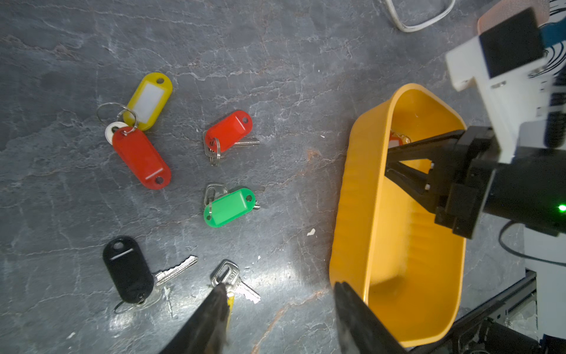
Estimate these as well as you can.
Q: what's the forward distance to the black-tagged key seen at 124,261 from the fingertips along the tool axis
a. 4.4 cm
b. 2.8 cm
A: a
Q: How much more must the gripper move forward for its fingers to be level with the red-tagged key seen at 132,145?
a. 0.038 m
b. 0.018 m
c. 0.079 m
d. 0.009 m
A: c
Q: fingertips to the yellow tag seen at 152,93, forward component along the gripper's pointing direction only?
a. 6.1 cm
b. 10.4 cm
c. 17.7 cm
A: b
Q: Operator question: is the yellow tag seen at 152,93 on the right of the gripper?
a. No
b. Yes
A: a
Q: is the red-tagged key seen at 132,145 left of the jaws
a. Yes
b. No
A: a
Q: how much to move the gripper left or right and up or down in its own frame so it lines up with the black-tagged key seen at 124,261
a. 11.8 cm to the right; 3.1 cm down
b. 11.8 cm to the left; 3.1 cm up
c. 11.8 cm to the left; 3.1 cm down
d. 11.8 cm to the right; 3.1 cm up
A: c
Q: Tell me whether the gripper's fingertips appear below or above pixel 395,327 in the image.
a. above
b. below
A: a
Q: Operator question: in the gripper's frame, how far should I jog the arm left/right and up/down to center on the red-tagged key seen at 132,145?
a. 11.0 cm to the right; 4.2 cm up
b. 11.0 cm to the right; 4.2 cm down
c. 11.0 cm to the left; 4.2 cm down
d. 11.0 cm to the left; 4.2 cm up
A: d
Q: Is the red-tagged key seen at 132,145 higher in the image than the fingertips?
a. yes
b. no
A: a
